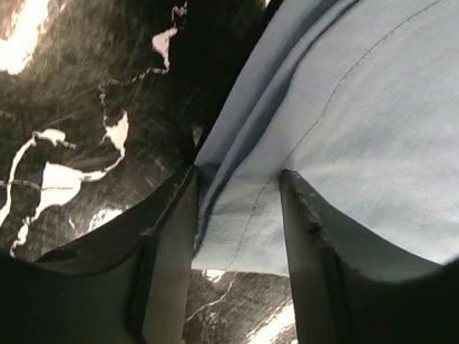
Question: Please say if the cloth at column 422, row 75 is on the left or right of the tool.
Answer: Right.

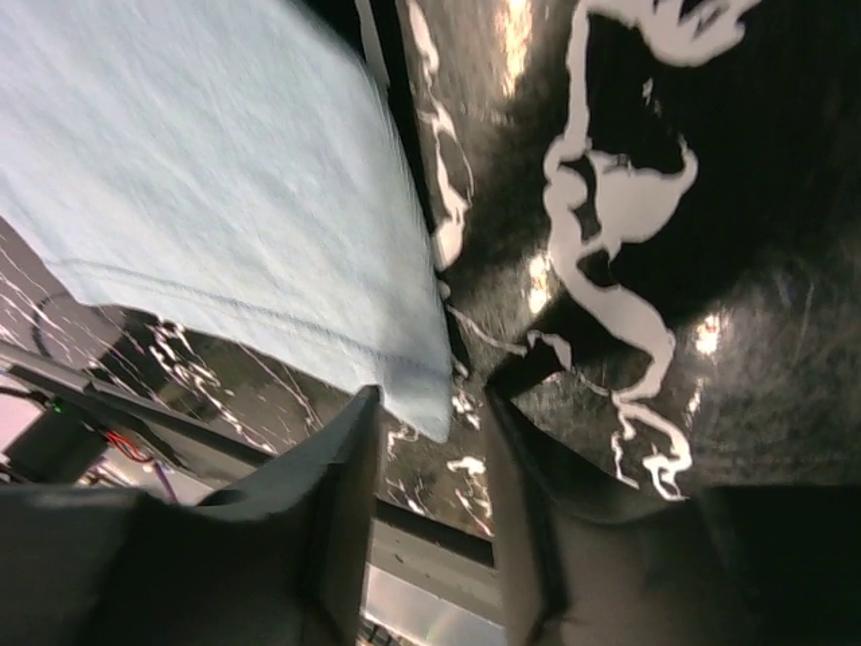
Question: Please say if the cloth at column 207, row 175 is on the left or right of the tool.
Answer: Left.

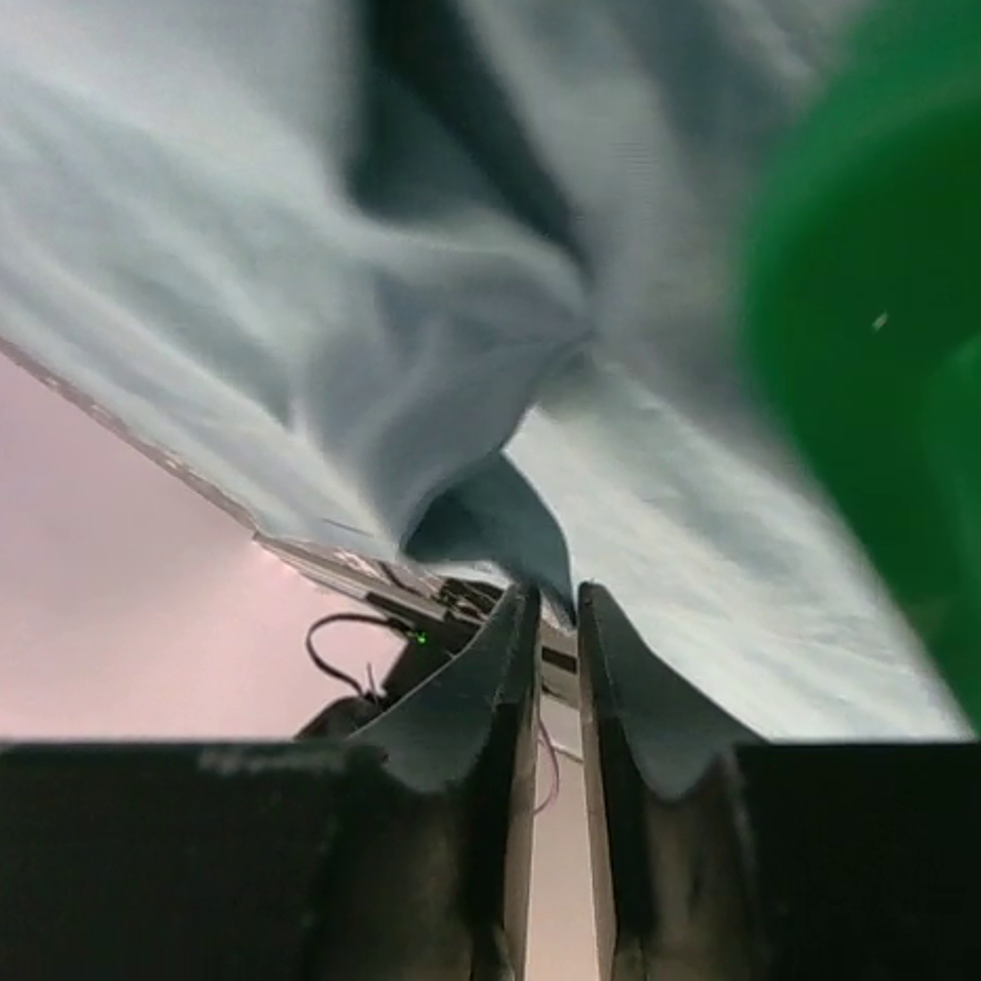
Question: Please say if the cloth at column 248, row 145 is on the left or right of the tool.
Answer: Left.

